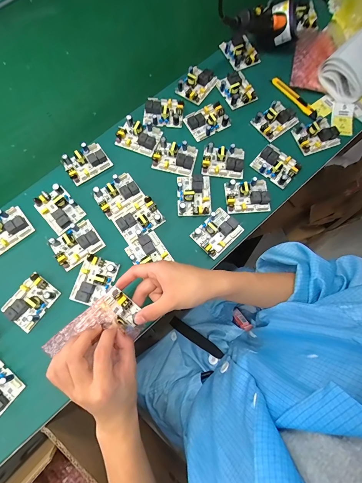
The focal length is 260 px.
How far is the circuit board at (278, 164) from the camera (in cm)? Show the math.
Edges: (259, 154), (293, 178)
True span: about 8.1 cm
Apparent span = sqrt((293 - 259)^2 + (178 - 154)^2) = 42 px
Distance from the camera = focal length * true span / apparent span = 260 * 8.1 / 42 = 50.1 cm
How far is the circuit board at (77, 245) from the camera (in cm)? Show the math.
Edges: (55, 258), (96, 230)
True span: about 8.6 cm
Apparent span = sqrt((96 - 55)^2 + (258 - 230)^2) = 50 px
Distance from the camera = focal length * true span / apparent span = 260 * 8.6 / 50 = 44.7 cm
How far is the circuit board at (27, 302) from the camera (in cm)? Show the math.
Edges: (47, 281), (13, 322)
True span: about 8.9 cm
Apparent span = sqrt((47 - 13)^2 + (322 - 281)^2) = 53 px
Distance from the camera = focal length * true span / apparent span = 260 * 8.9 / 53 = 43.7 cm
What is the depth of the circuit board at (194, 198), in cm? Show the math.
Edges: (195, 174), (195, 216)
True span: about 7.7 cm
Apparent span = 216 - 174 = 42 px
Distance from the camera = focal length * true span / apparent span = 260 * 7.7 / 42 = 47.7 cm
